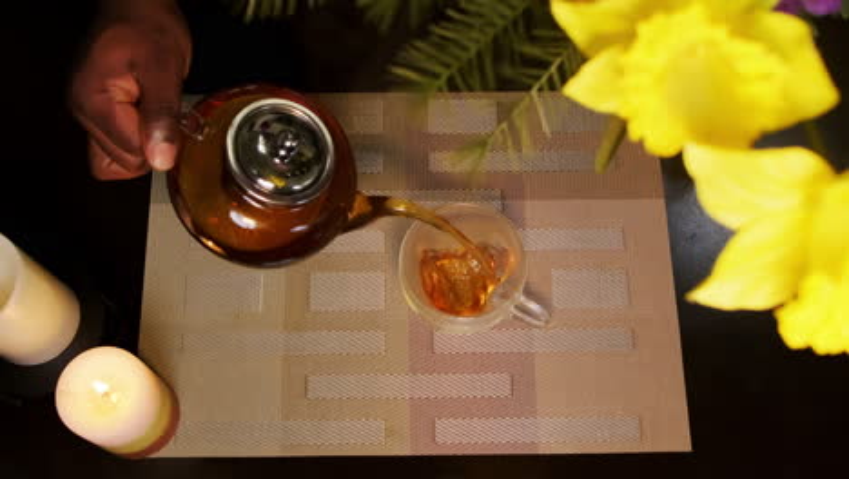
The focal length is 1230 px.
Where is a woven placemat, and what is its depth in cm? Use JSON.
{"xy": [385, 356], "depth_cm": 101.7}
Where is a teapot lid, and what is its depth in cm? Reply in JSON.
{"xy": [280, 151], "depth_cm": 78.8}
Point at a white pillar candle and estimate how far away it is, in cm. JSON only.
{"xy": [117, 403], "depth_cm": 97.4}
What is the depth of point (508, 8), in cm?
68.9
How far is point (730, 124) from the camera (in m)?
0.636
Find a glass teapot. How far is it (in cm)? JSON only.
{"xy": [269, 176], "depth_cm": 78.1}
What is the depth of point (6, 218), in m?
1.086
